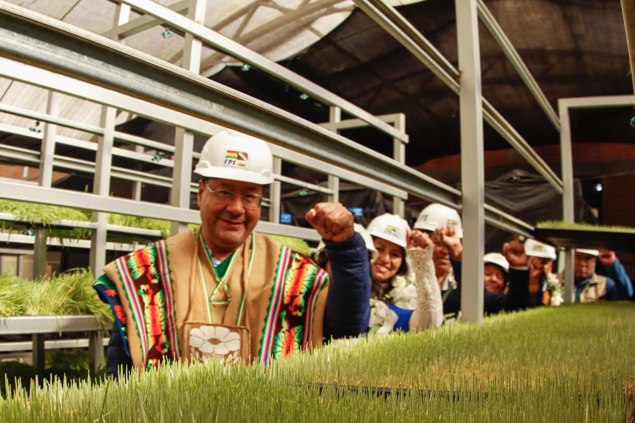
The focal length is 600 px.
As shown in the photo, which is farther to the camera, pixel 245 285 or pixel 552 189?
pixel 552 189

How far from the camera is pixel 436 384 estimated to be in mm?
667

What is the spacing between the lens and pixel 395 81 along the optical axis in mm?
6084

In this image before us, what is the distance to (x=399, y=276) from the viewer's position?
2539 millimetres

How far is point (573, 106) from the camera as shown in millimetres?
4328

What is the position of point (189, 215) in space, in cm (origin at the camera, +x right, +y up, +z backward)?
(-31, -1, -147)

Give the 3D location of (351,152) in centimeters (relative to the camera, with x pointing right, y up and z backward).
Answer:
(7, 13, -130)

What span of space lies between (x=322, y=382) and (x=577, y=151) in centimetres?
730

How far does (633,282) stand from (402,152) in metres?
4.42

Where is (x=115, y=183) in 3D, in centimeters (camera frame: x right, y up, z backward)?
(-239, 33, -718)

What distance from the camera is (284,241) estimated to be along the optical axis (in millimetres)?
2235

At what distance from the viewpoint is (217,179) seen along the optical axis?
133 centimetres

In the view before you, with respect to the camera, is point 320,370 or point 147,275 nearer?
point 320,370

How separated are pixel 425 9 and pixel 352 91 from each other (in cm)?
120

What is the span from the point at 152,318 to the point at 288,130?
0.53m

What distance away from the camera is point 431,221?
9.72ft

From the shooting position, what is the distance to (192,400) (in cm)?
53

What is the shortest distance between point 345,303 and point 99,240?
0.86 meters

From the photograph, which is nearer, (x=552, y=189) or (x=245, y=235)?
(x=245, y=235)

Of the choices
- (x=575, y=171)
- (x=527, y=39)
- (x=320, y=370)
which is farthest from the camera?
(x=575, y=171)

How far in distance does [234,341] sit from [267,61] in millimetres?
637

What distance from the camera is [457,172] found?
7513 millimetres

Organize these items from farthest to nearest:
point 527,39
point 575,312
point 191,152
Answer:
point 527,39 → point 575,312 → point 191,152
